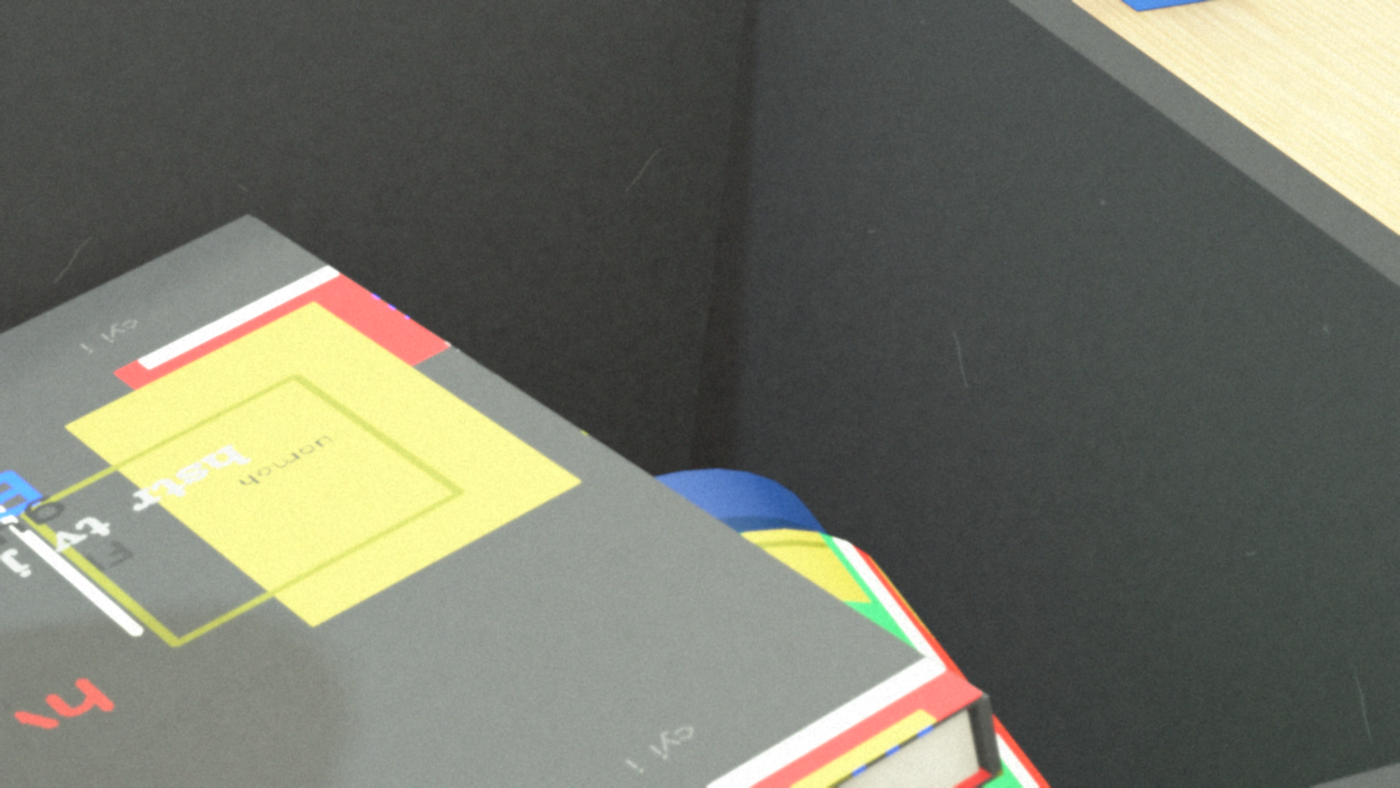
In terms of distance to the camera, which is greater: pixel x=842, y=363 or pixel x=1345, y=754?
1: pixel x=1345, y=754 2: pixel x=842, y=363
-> 2
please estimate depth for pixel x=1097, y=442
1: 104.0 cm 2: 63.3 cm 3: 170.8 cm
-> 2
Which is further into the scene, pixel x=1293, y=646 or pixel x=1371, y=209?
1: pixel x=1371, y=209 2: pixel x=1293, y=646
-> 1
